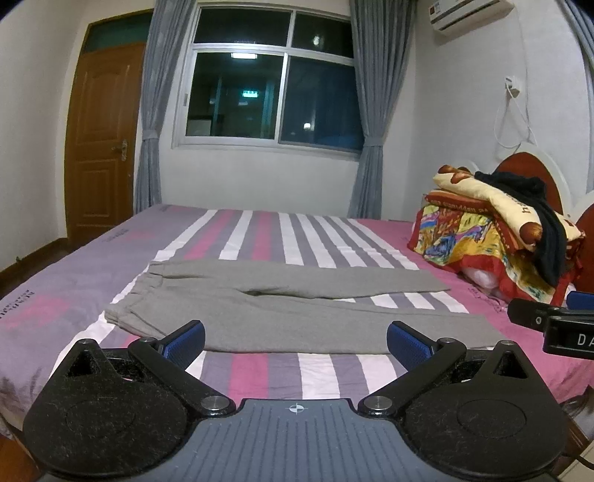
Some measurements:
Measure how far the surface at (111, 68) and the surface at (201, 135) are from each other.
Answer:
1.16 meters.
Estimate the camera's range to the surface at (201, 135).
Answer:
2.01 meters.
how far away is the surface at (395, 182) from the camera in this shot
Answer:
2.31 meters.
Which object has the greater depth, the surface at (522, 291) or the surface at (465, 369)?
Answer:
The surface at (522, 291).
